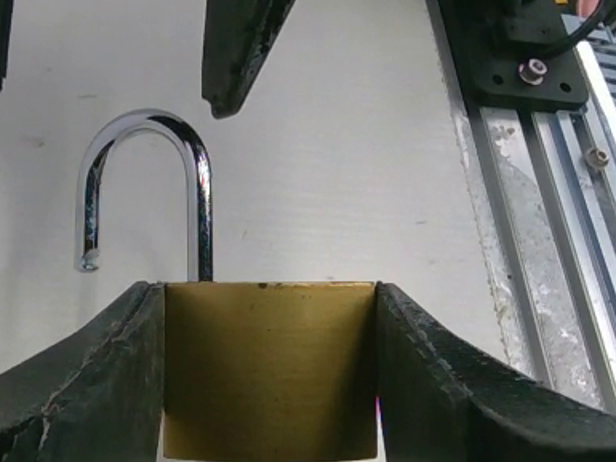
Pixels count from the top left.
**Question:** Pick the farther one: the surface at (x=160, y=386) or the surface at (x=557, y=128).
**Answer:** The surface at (x=557, y=128)

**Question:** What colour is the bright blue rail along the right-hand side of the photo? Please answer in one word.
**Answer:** Silver.

**Question:** How much farther than the chrome shackle at (x=146, y=176) is the slotted aluminium rail at (x=592, y=202) from the camera?
**Answer:** 0.065 m

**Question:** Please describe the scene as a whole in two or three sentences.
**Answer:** A black gripper at the bottom of the view holds a brass padlock, with its shiny shackle swung open over a pale, flat surface. Further dark parts extend in from the top of the photo. On the right, a slotted metal rail runs along the edge of the surface, with a black bolted bracket near the top.

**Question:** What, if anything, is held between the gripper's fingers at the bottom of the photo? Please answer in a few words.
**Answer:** The body of a brass padlock.

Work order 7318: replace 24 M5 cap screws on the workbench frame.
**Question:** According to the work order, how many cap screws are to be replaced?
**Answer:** The work order calls for 24 cap screws to be replaced.

**Question:** Measure the slotted aluminium rail at (x=592, y=202) to the brass padlock at (x=269, y=370), straight line.
**Answer:** 0.231 m

**Question:** Could you estimate how far the brass padlock at (x=269, y=370) is from the camera?
**Answer:** 0.134 m

